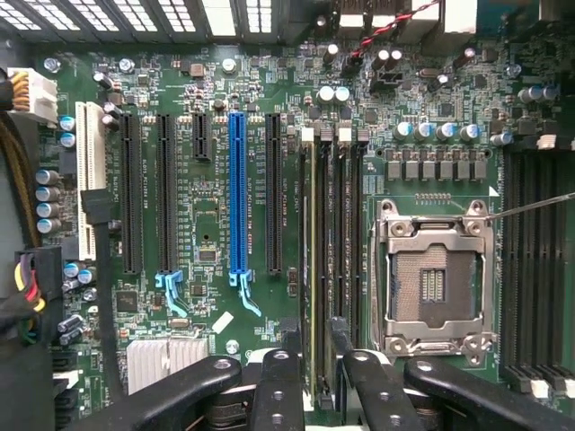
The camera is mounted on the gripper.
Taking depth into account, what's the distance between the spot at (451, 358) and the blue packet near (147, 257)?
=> No blue packet visible
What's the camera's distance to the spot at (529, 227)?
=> 213 millimeters
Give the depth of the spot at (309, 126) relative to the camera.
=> 204 millimeters
